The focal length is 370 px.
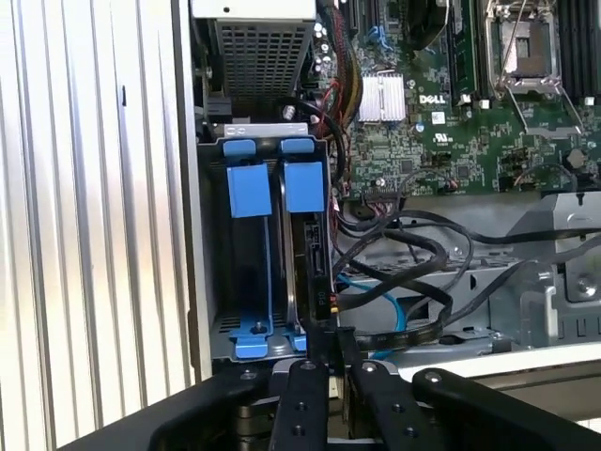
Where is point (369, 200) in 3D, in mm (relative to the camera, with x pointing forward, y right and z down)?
(339, 64, -27)

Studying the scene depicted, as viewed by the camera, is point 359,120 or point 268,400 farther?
point 359,120

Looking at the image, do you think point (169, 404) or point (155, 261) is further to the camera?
point (155, 261)

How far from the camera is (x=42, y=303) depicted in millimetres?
314

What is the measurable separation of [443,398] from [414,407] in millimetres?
13

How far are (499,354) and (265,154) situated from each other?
0.168 metres

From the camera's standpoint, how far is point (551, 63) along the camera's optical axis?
372 mm

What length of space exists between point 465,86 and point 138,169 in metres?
0.307

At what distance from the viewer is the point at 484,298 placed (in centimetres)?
26.1

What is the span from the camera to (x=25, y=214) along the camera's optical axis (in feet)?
1.027

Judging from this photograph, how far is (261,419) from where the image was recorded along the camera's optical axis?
0.321 ft

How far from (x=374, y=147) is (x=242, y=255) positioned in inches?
6.13

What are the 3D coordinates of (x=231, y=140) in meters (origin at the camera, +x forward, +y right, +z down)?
(0.190, -0.035, -0.046)

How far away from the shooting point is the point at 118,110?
0.331 metres

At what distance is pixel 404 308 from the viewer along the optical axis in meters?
0.263

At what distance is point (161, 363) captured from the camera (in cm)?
32.9

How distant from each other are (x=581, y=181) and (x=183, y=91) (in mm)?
400

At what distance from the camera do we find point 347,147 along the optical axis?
1.102 ft

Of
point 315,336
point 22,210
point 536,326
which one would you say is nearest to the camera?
point 315,336

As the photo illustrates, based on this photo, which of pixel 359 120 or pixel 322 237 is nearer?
pixel 322 237

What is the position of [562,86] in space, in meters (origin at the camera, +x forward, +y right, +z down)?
(0.372, 0.266, -0.145)

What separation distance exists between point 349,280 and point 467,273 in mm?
96

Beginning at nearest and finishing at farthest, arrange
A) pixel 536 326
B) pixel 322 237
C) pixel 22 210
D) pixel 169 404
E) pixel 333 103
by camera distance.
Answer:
pixel 169 404, pixel 322 237, pixel 536 326, pixel 333 103, pixel 22 210
